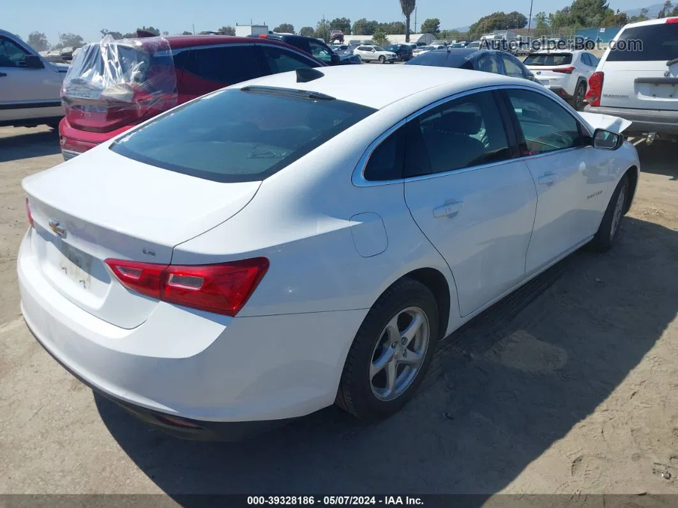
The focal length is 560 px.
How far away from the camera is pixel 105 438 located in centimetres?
271

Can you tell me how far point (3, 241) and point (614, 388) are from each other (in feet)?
16.4

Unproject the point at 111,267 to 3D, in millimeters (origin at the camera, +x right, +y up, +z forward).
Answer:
(-869, -51, 2139)

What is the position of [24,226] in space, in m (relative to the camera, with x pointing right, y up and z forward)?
(-3.04, 0.27, 5.42)

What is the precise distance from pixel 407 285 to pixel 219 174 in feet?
3.21

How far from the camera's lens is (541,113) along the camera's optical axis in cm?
388

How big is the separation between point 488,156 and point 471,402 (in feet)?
4.47

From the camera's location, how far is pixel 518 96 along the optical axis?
3.58m

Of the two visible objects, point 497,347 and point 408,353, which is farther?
point 497,347

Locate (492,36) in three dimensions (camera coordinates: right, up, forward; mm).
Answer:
(14238, 20188, 51969)

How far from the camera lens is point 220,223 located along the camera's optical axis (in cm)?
208

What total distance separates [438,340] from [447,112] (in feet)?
4.07

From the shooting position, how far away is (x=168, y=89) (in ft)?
20.1

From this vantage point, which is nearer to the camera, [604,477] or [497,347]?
[604,477]

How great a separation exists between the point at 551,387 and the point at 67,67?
1068 cm

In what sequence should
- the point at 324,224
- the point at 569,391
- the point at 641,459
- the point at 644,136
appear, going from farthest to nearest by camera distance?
the point at 644,136, the point at 569,391, the point at 641,459, the point at 324,224

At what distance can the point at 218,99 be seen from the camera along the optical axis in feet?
10.9

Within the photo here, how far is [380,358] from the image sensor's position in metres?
2.65

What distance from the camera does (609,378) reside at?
3217 mm

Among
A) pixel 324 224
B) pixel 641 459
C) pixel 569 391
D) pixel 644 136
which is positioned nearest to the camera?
pixel 324 224

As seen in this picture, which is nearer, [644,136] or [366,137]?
[366,137]

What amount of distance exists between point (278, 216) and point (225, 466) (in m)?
1.22

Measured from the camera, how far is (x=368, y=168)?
250cm
